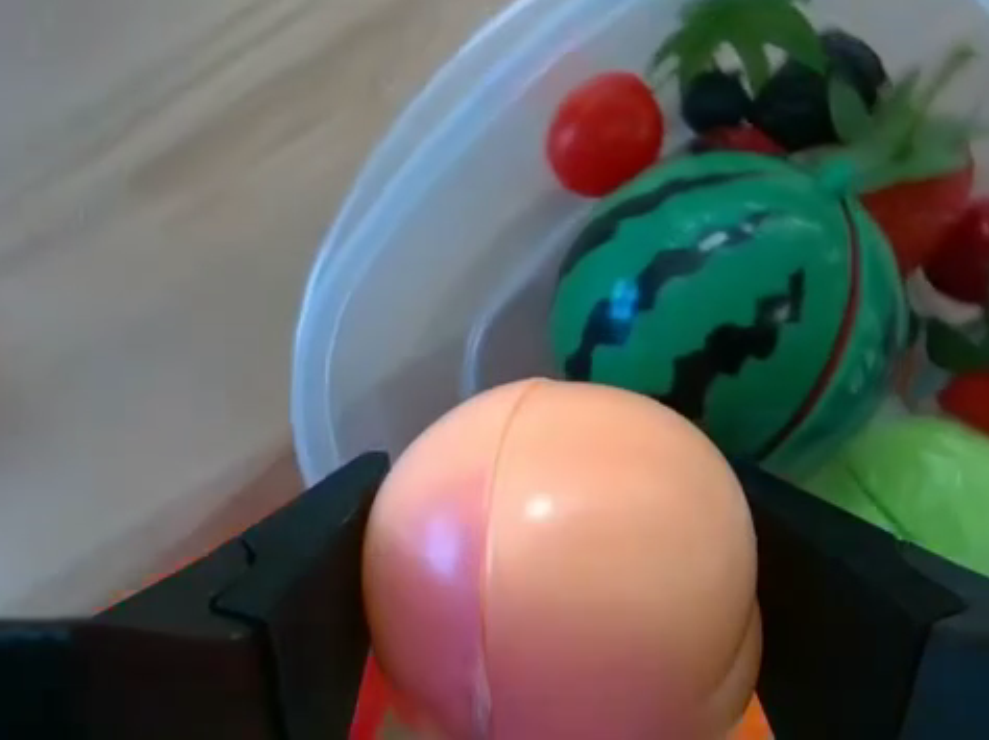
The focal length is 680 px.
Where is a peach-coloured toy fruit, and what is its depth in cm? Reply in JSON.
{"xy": [560, 551], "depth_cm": 7.4}
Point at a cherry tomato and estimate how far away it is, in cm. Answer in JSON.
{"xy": [606, 134], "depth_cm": 13.8}
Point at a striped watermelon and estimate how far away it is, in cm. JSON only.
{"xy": [731, 311], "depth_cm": 10.7}
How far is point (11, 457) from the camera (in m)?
0.16
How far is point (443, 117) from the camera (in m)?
0.15
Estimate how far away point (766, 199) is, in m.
0.11
